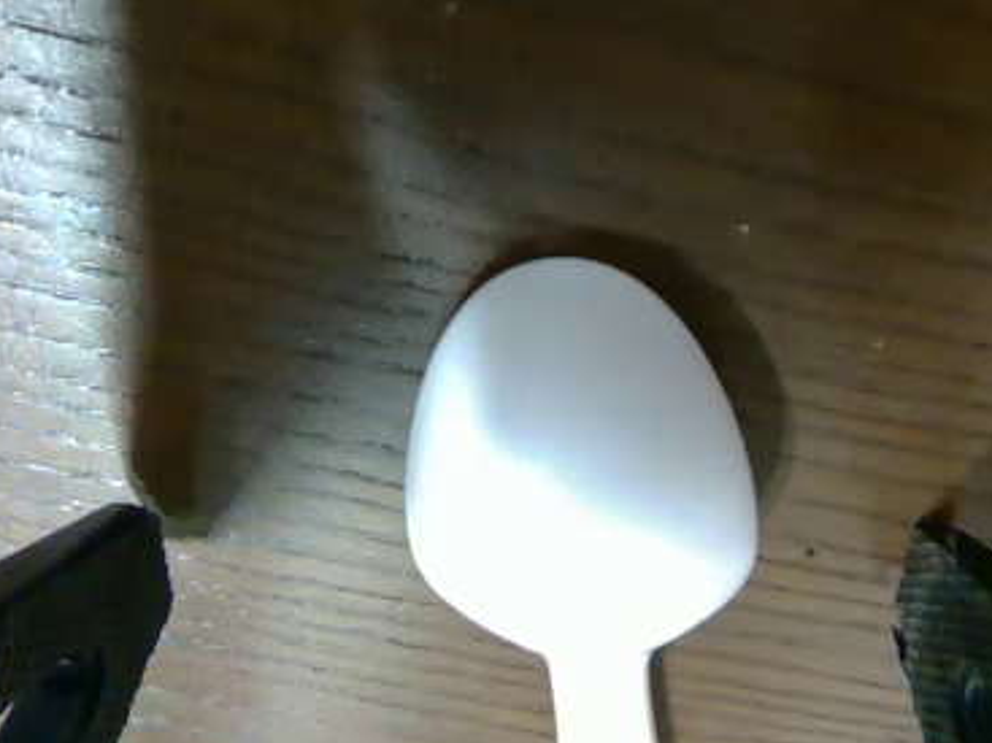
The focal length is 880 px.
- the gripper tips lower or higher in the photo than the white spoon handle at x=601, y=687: higher
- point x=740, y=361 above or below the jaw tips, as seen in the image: above
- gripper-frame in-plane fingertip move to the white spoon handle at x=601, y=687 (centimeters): 1.0 right; 2.5 down
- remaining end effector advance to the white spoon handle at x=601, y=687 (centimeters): 0.8
